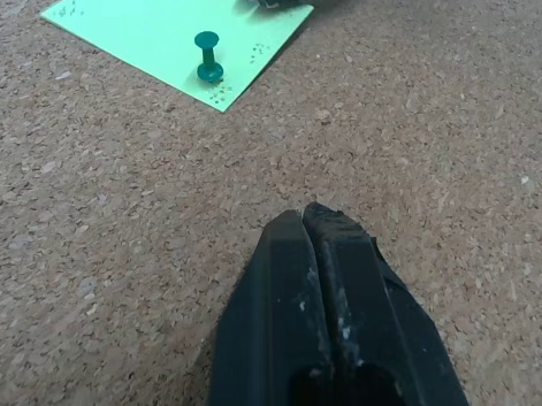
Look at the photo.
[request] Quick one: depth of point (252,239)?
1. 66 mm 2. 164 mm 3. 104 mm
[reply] 3
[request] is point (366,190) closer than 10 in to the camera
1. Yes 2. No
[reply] 1
